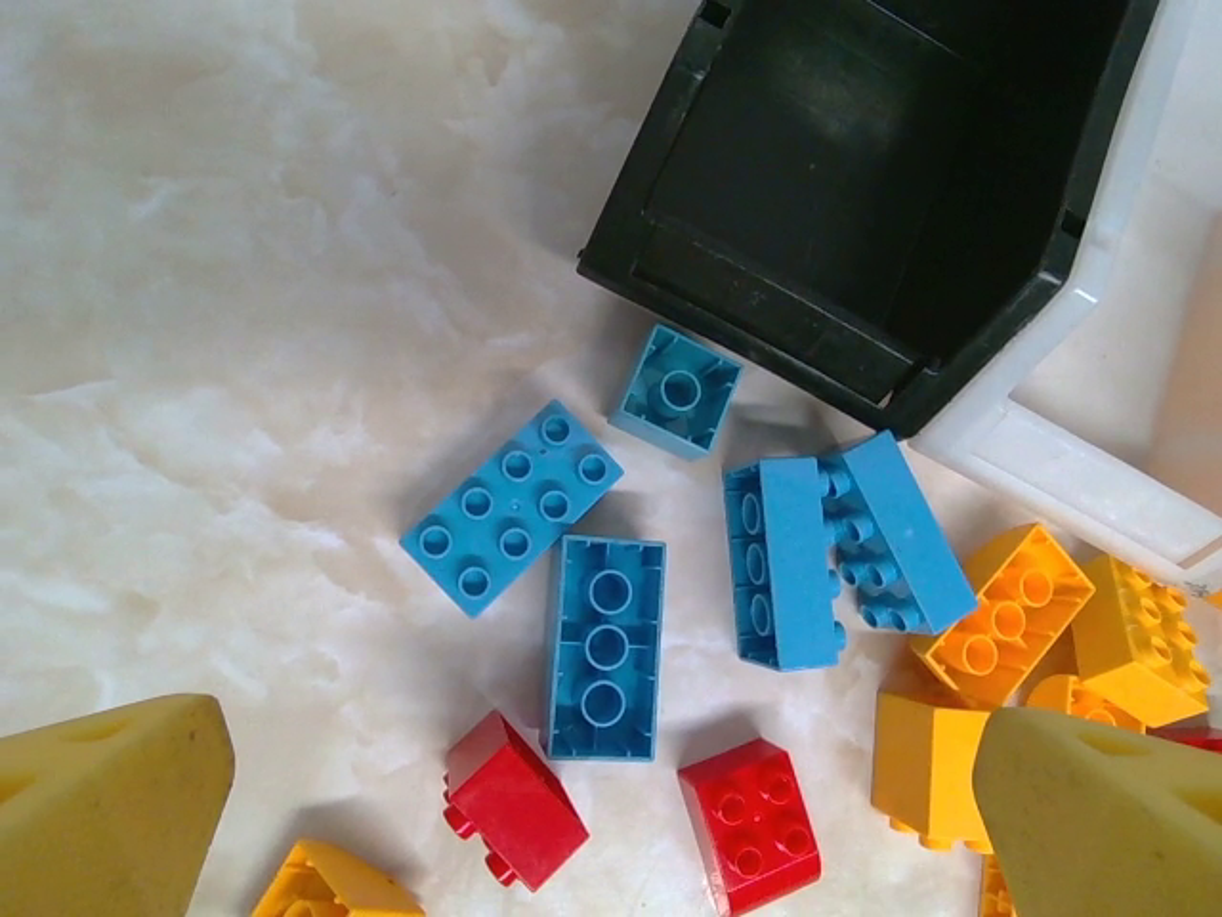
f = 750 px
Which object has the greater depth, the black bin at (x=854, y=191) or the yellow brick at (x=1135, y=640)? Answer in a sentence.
Measured from the camera, the farther of the black bin at (x=854, y=191) and the yellow brick at (x=1135, y=640) is the black bin.
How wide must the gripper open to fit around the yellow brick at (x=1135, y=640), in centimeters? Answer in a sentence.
A grasp on the yellow brick at (x=1135, y=640) requires a jaw opening of about 3.8 centimeters.
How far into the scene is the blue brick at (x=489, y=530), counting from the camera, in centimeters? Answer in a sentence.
Along the camera's viewing axis, the blue brick at (x=489, y=530) is 22.2 centimeters out.
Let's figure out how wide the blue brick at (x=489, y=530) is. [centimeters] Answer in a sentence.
The width of the blue brick at (x=489, y=530) is 3.0 centimeters.
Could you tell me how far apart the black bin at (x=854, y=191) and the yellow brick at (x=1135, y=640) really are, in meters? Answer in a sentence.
Taking depth into account, the black bin at (x=854, y=191) and the yellow brick at (x=1135, y=640) are 0.182 meters apart.
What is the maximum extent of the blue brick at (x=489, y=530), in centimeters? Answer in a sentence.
The longest side of the blue brick at (x=489, y=530) is approximately 6.2 centimeters.
